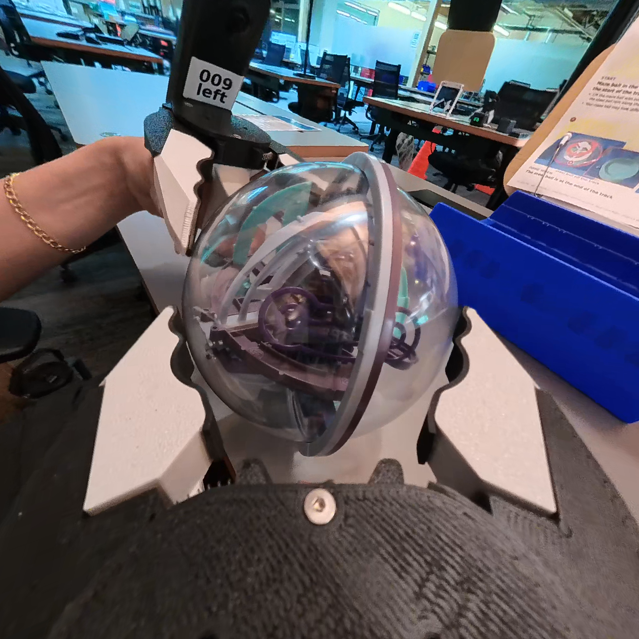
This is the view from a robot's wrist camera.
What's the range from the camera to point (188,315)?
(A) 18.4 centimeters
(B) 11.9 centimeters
B
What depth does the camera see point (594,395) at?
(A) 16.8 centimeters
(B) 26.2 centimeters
B
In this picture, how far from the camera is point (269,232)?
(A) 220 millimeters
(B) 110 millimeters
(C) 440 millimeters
B
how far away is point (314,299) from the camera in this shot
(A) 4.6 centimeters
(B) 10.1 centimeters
B
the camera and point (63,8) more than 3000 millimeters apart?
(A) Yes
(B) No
A
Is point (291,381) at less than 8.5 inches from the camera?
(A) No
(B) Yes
B
